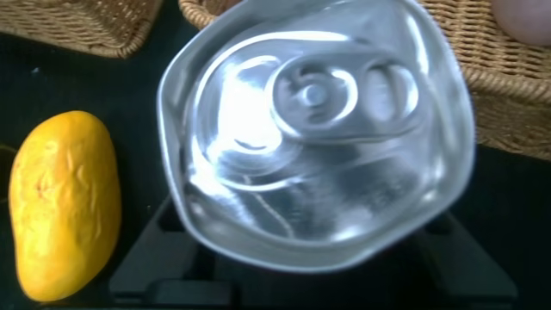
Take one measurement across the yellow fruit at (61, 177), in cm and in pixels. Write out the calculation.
Actual size ≈ 11.1 cm
Endpoints: (54, 116), (75, 291)
Apparent size = √((75 - 54)² + (291 - 116)²) = 176 px
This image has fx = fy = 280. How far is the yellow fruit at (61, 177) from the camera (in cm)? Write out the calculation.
Distance from the camera = focal length · actual size / apparent size = 280 · 11.1 / 176 = 17.7 cm
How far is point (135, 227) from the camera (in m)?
0.193
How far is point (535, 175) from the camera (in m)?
0.169
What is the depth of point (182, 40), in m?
0.228
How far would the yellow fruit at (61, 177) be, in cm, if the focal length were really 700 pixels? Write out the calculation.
Distance from the camera = focal length · actual size / apparent size = 700 · 11.1 / 176 = 44.1 cm
